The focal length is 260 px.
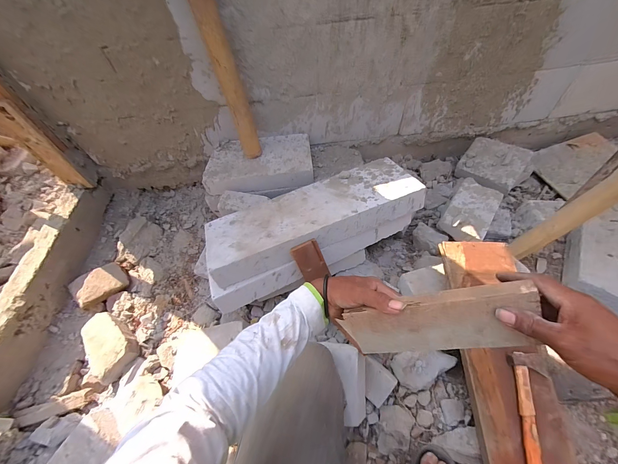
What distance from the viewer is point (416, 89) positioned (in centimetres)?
96.5

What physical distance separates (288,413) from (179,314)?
63.4 centimetres

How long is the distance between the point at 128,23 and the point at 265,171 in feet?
1.769

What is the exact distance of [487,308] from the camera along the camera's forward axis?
306 mm

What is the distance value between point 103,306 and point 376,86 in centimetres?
127.0

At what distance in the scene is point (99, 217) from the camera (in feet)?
3.739

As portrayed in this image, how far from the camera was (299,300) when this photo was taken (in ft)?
1.258

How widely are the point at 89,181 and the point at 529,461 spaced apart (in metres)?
1.612

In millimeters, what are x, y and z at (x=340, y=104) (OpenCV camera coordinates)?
(117, -475, 980)

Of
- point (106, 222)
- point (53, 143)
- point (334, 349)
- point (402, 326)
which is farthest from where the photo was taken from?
point (106, 222)

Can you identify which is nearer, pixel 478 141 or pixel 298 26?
pixel 298 26

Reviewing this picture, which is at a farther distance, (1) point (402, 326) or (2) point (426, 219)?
(2) point (426, 219)

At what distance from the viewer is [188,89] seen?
0.882 metres

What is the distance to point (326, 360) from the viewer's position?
21.87 inches

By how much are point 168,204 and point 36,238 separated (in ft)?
1.504

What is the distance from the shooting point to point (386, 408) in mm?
660

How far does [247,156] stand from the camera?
38.32 inches

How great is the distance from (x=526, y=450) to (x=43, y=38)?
159.5 cm

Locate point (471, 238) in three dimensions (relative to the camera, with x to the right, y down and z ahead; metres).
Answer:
(0.497, 0.018, 0.806)

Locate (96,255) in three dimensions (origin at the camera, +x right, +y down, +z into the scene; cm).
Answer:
(-86.6, 9.8, 107.2)

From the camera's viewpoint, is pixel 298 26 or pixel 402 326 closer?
pixel 402 326

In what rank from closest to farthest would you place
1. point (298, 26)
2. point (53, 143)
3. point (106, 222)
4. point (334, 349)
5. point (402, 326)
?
point (402, 326) → point (334, 349) → point (298, 26) → point (53, 143) → point (106, 222)

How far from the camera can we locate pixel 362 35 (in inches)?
31.54
